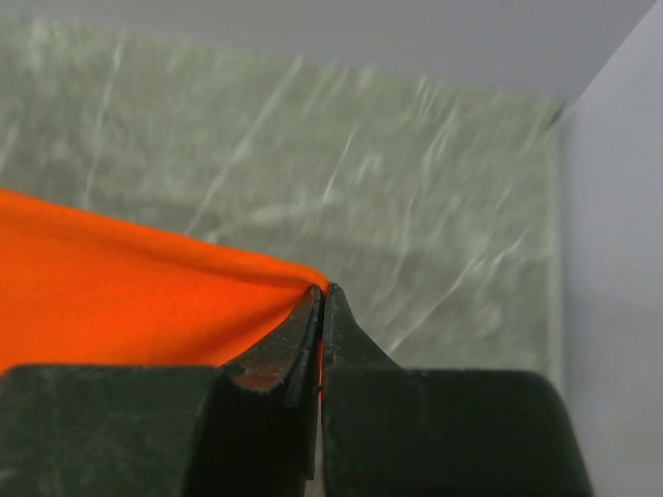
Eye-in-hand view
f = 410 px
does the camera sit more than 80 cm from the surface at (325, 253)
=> No
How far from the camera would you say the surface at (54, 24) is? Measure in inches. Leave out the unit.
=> 21.7
